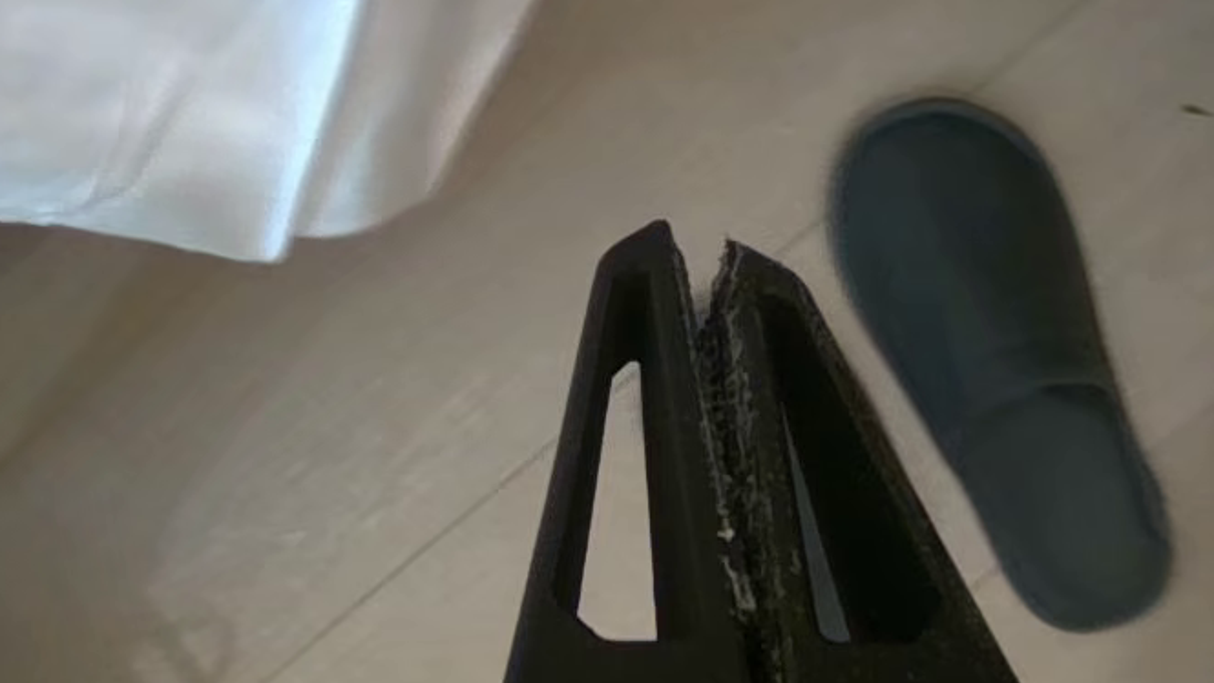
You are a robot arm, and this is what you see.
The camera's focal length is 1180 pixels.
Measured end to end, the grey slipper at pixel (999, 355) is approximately 29.2 cm.
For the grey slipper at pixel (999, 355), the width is 9.9 cm.
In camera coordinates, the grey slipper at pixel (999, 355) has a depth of 56.2 cm.
